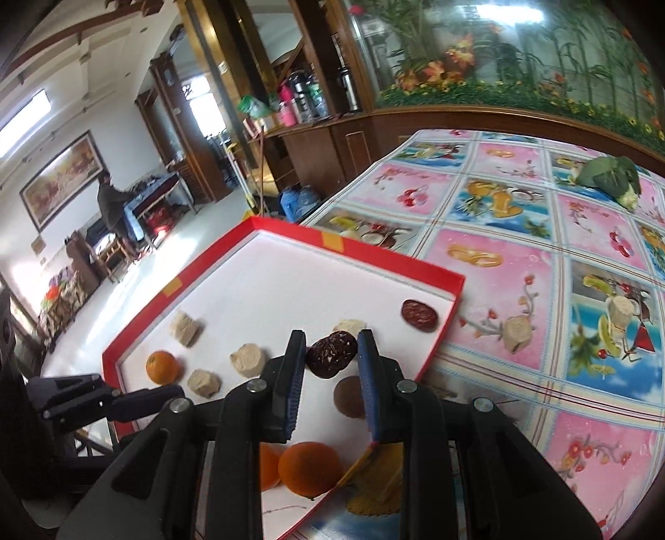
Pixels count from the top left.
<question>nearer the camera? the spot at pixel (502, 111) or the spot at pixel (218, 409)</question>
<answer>the spot at pixel (218, 409)</answer>
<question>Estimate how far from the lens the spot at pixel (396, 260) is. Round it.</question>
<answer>around 0.19 meters</answer>
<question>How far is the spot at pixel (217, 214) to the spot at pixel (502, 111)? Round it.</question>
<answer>around 2.99 meters</answer>
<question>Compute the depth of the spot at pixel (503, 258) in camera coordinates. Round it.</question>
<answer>around 0.19 meters</answer>
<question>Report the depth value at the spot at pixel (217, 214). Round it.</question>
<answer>around 2.87 meters</answer>
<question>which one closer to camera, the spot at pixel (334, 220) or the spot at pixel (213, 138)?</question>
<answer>the spot at pixel (334, 220)</answer>
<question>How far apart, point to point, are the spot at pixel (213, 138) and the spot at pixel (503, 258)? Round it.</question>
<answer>around 3.97 meters</answer>
